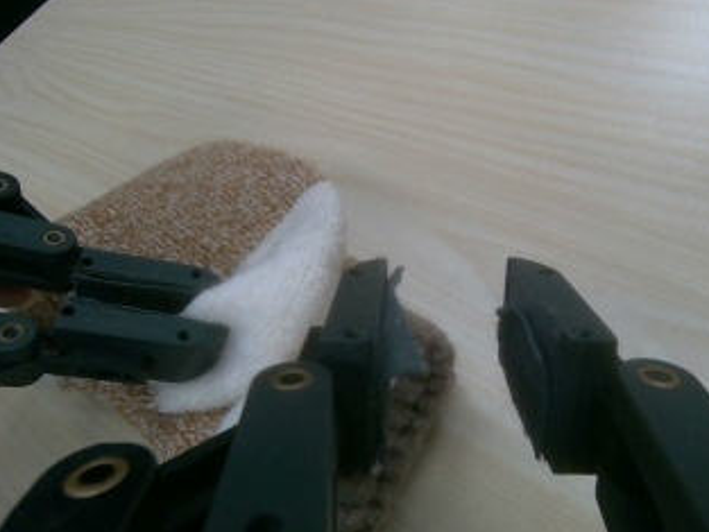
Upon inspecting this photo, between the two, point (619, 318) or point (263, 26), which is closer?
point (619, 318)

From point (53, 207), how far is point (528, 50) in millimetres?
278

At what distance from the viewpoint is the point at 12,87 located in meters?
0.387

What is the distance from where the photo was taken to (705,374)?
0.145 metres

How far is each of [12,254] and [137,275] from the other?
0.100 feet

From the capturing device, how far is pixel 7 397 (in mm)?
245

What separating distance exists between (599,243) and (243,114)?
0.658 ft

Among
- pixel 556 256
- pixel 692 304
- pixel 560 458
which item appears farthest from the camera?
pixel 556 256

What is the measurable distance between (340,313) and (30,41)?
453 millimetres

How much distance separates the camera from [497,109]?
21.9cm

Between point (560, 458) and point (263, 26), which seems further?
point (263, 26)

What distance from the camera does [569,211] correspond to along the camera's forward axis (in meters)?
0.185

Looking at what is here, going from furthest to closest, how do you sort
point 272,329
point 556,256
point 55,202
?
point 55,202, point 556,256, point 272,329

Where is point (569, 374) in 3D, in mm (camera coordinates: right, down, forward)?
(33, 17, 73)

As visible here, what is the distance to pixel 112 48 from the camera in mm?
364

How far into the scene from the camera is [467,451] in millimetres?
162

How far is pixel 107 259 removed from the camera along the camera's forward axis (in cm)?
14.7

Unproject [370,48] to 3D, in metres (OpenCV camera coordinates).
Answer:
(0.009, -0.118, 0.268)

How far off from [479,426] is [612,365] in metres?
0.100

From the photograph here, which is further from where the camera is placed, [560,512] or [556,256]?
[556,256]

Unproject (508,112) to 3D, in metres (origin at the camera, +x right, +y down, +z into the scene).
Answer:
(0.070, -0.070, 0.216)

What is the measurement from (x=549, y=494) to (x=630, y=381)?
3.94 inches

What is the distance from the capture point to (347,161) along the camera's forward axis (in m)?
0.238
